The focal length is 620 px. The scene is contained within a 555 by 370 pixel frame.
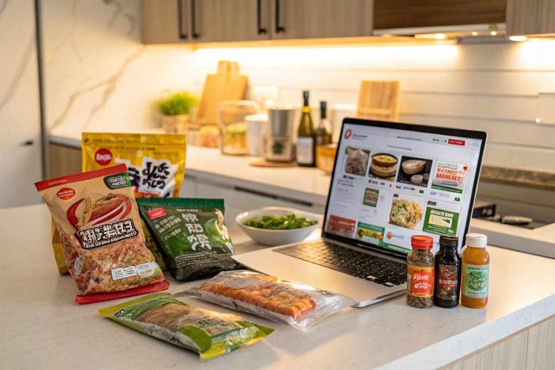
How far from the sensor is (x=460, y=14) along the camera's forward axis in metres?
2.16

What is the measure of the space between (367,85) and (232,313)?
79.5 inches

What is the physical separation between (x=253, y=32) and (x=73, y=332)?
2251mm

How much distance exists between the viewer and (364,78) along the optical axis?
3.04 meters

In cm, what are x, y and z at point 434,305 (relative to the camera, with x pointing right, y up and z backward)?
(29, -22, -113)

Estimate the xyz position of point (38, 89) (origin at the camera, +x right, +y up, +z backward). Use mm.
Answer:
(-1377, 552, -3568)

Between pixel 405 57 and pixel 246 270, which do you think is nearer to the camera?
pixel 246 270

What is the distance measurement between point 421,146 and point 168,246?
587 millimetres

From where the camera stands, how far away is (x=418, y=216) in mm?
1338

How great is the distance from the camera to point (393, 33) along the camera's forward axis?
2418 millimetres

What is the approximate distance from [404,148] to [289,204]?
1.19 m

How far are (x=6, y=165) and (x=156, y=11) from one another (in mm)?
1239

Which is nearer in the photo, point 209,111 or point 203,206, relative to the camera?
point 203,206

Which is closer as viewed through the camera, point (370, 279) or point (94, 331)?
point (94, 331)

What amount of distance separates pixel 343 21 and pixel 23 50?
190 centimetres

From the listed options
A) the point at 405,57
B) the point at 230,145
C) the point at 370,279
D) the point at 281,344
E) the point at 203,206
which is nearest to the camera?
the point at 281,344

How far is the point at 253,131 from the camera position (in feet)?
11.0

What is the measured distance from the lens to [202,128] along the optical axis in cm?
370

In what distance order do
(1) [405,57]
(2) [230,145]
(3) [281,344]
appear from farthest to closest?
(2) [230,145]
(1) [405,57]
(3) [281,344]

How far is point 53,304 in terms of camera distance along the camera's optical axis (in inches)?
45.8

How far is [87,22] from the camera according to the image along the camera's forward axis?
3.61 metres

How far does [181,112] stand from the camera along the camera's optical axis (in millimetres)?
3908

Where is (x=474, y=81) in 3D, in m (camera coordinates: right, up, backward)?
(0.82, 0.43, -2.58)
